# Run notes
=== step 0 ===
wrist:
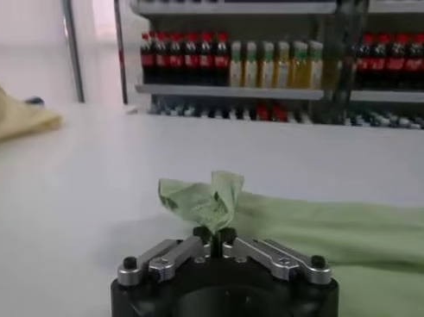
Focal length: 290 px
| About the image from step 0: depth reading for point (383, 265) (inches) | 9.3 |
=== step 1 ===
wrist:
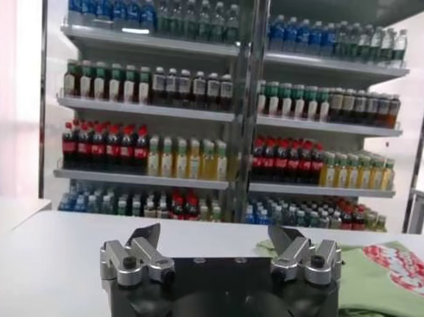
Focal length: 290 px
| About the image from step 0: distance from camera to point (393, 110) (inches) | 60.3 |
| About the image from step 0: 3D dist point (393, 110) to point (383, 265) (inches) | 61.5 |
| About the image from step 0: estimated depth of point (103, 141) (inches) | 18.8 |
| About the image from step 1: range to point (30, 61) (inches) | 78.6 |
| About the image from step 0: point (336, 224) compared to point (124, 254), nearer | point (124, 254) |
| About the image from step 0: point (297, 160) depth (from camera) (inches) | 16.6 |
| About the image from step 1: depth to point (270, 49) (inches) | 62.3 |
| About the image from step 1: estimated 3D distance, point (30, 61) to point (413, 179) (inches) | 101.2 |
